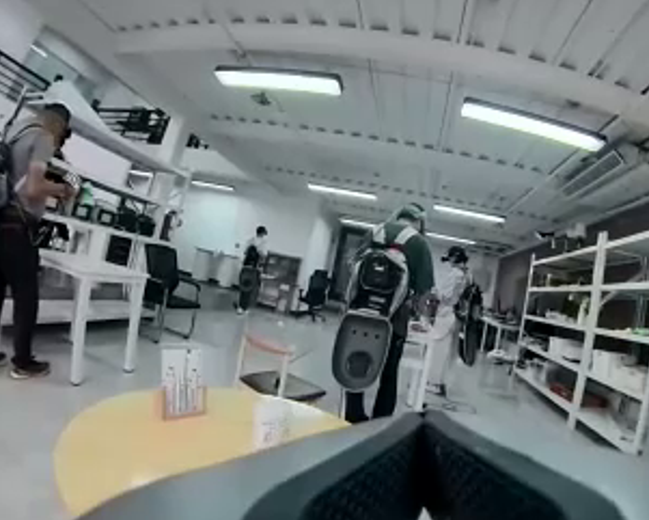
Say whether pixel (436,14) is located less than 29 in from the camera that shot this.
no
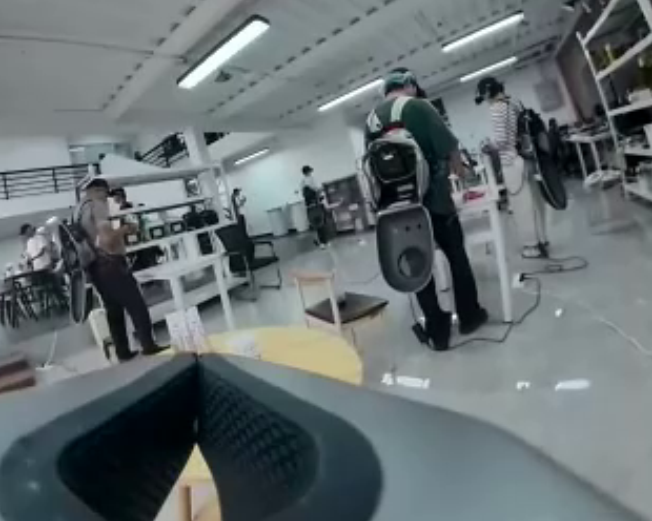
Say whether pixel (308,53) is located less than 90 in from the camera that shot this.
no
